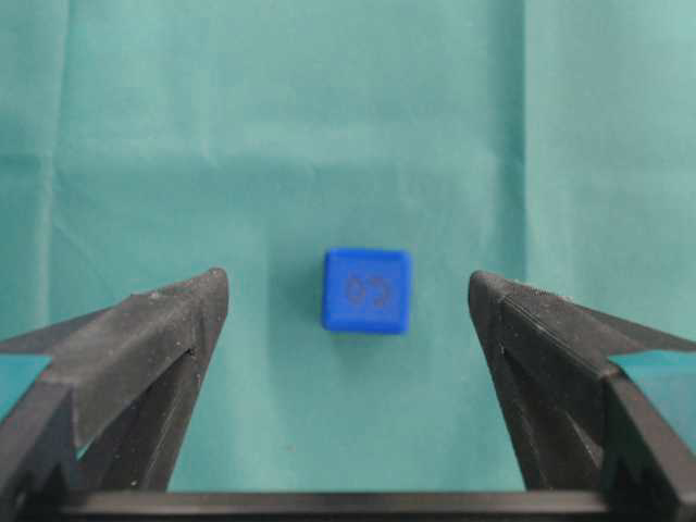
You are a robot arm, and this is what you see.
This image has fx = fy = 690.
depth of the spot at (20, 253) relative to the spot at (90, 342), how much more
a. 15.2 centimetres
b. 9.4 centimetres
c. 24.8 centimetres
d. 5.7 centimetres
c
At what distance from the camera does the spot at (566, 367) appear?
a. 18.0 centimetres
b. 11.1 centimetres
b
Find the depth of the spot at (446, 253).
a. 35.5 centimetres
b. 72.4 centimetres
a
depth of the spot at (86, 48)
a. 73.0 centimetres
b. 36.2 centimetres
b
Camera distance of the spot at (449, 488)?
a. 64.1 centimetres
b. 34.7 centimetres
b
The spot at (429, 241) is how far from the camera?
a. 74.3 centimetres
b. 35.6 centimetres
b
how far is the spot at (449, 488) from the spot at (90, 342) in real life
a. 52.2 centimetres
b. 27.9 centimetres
b
